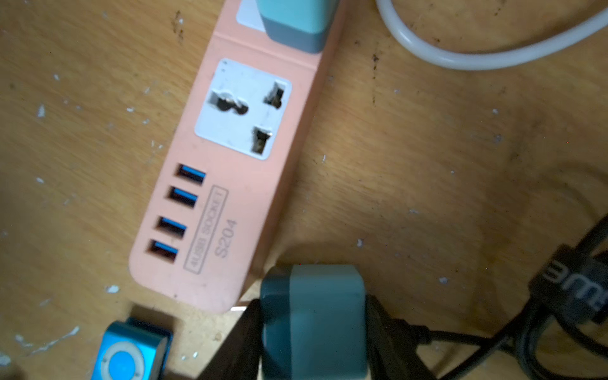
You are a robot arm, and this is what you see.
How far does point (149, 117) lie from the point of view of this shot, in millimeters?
Approximately 122 mm
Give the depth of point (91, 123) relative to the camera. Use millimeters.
Approximately 123 mm
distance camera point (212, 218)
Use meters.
Approximately 0.088 m
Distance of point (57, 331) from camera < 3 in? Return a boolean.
False
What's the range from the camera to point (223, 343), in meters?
Approximately 0.068 m
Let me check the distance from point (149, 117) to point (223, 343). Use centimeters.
Approximately 11.9 cm
